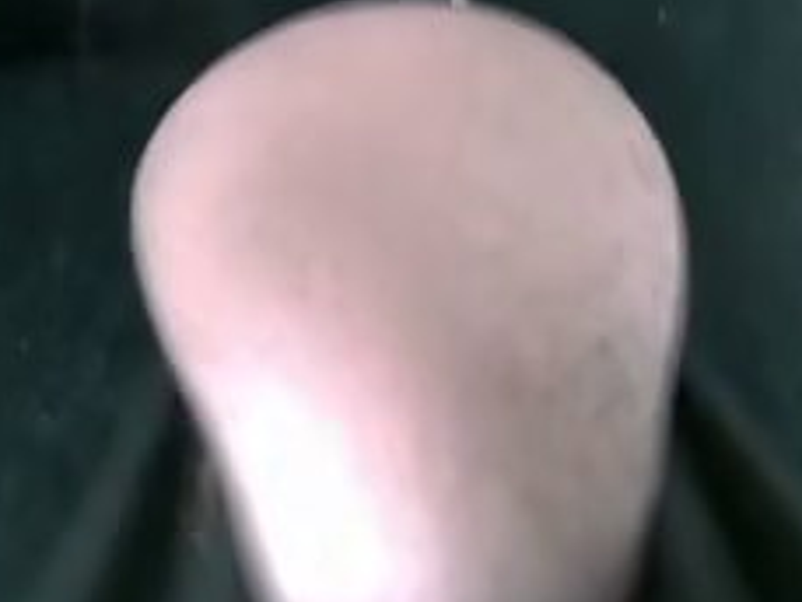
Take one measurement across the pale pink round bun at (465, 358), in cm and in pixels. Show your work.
Real span ~ 4.2 cm
Edge pixels: (210, 448), (679, 284)
Span in the image = sqrt((679 - 210)**2 + (448 - 284)**2) = 497 px
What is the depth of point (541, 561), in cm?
8.3
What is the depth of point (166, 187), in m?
0.10
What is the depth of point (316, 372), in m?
0.08
